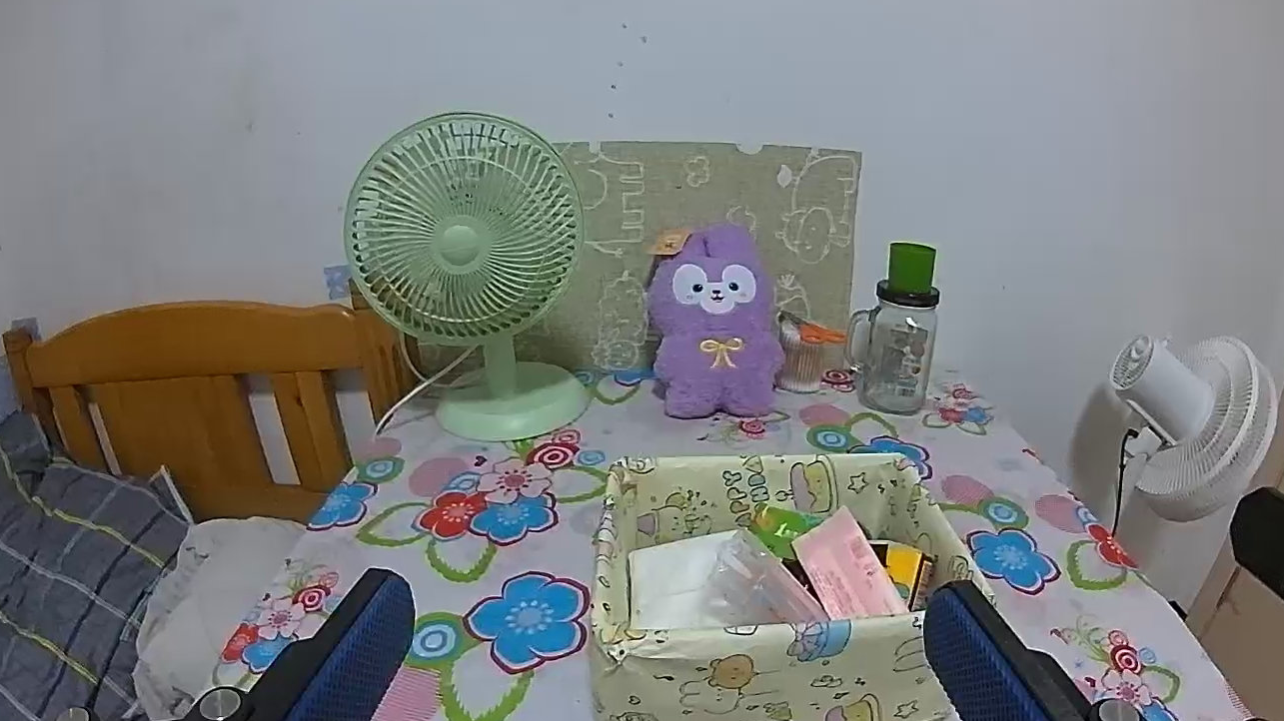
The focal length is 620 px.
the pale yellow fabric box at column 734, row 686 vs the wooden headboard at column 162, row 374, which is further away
The wooden headboard, by depth.
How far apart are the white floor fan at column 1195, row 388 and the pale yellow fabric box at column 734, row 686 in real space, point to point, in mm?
I get 810 millimeters.
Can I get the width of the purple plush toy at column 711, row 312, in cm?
About 13.0 centimeters across.
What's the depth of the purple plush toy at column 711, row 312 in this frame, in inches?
The depth is 25.4 inches.
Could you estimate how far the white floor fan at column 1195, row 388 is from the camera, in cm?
I'd estimate 62.4 centimeters.
